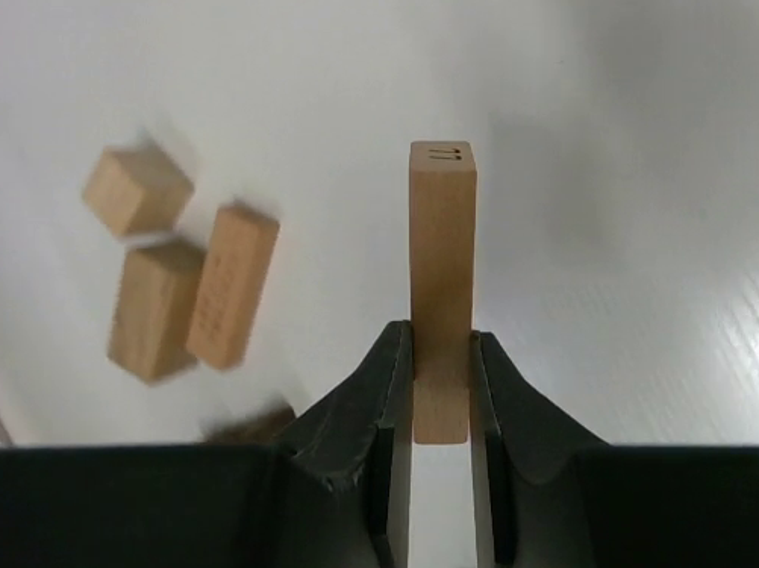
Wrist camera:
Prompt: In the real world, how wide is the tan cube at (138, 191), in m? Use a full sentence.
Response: The real width of the tan cube at (138, 191) is roughly 0.044 m.

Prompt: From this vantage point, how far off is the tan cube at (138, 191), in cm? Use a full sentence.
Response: The tan cube at (138, 191) is at a depth of 25.7 cm.

